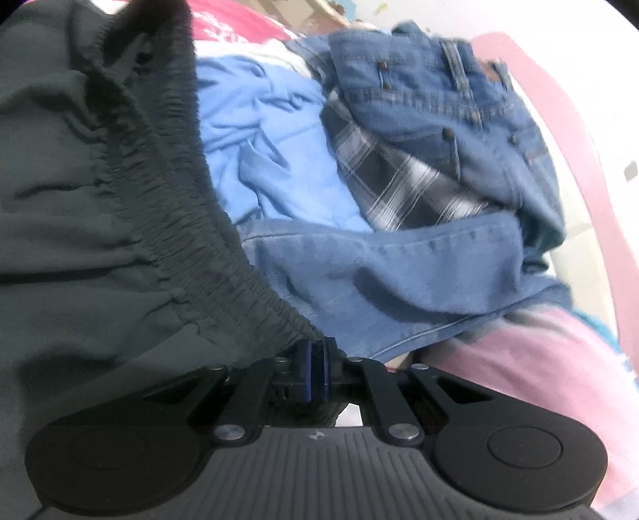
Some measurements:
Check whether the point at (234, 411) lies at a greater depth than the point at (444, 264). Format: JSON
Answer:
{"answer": false}
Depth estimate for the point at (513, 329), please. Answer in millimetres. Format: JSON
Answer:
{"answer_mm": 197}
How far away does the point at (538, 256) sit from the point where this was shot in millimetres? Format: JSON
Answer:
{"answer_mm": 254}
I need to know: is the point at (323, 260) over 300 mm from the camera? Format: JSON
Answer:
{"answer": false}
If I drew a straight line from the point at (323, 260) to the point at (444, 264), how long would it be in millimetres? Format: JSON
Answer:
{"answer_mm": 101}
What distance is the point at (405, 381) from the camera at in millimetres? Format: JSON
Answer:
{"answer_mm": 82}
